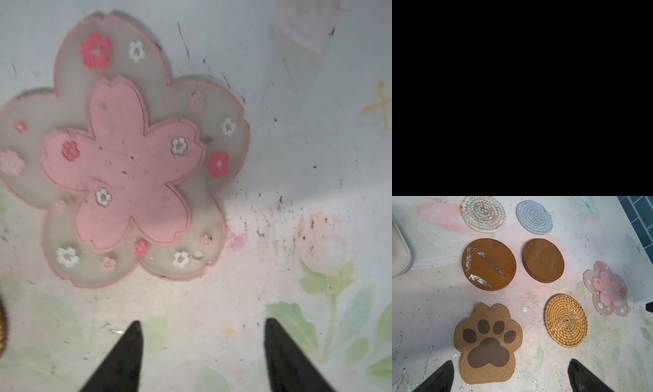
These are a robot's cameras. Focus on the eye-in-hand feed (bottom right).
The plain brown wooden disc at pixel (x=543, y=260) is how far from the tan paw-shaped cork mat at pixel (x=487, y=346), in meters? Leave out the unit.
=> 0.212
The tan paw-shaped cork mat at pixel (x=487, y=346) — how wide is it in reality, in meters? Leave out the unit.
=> 0.114
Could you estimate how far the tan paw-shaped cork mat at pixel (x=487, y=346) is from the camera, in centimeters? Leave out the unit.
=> 19.9
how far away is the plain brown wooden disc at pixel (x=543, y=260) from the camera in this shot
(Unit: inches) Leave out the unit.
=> 11.0
